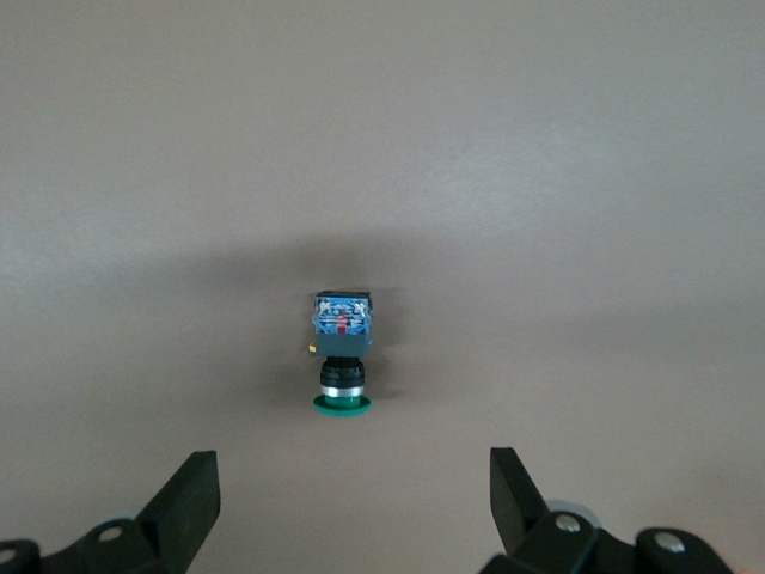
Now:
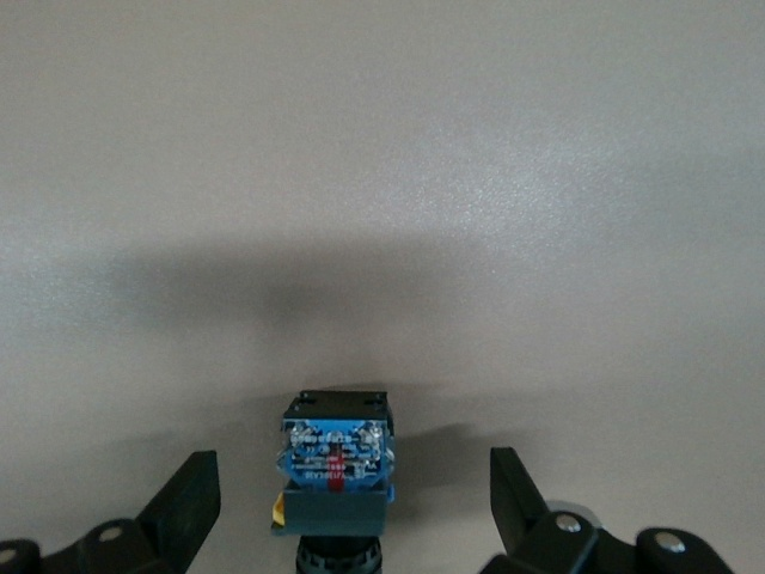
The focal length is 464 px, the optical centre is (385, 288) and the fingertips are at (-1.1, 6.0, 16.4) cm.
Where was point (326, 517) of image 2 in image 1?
[337, 346]
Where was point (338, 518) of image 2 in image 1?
[342, 347]
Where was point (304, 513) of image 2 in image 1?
[326, 344]
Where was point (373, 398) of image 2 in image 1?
[362, 292]
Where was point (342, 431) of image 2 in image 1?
[345, 303]
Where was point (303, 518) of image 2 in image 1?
[325, 347]
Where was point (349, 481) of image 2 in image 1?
[348, 328]
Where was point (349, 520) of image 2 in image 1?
[348, 348]
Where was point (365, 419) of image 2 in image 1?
[357, 297]
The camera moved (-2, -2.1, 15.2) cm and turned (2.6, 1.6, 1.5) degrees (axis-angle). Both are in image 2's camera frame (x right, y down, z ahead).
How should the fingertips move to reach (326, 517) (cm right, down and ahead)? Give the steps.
Match in image 1: (337, 346)
Lens distortion: small
With the camera's turn undone = (337, 346) rotated by (-2.6, -1.6, -1.5) degrees = (325, 369)
Shift in y = 369 − 517 = -148 px
Pixels from centre = 369 − 288 = 81 px
Depth = (focal length × move down − pixels from centre × move ahead) / shift = (464 × (-2.1) − 81 × 15.2) / (-148) = (-974.4 − 1231.2) / (-148) = -2205.6 / (-148) = 14.9 cm
Right of the camera = (x − centre x) × depth / focal length = (326 − 385) × 14.9 / 464 = -1.9 cm
Down from the camera = (y − centre y) × depth / focal length = (517 − 288) × 14.9 / 464 = 7.4 cm
From the fingertips = (right, down, depth) − fingertips = (-1.9, 7.4, 14.9) − (-1.1, 6.0, 16.4) = (-0.8, 1.4, -1.5) cm
Between the fingers? maybe
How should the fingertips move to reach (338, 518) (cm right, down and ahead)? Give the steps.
Match in image 1: (342, 347)
Lens distortion: small
With the camera's turn undone = (342, 347) rotated by (-2.6, -1.6, -1.5) degrees = (330, 370)
Shift in y = 370 − 518 = -148 px
Pixels from centre = 370 − 288 = 82 px
Depth = (focal length × move down − pixels from centre × move ahead) / shift = (464 × (-2.1) − 82 × 15.2) / (-148) = (-974.4 − 1246.4) / (-148) = -2220.8 / (-148) = 15.0 cm
Right of the camera = (x − centre x) × depth / focal length = (338 − 385) × 15.0 / 464 = -1.5 cm
Down from the camera = (y − centre y) × depth / focal length = (518 − 288) × 15.0 / 464 = 7.4 cm
From the fingertips = (right, down, depth) − fingertips = (-1.5, 7.4, 15.0) − (-1.1, 6.0, 16.4) = (-0.4, 1.4, -1.4) cm
Between the fingers? maybe
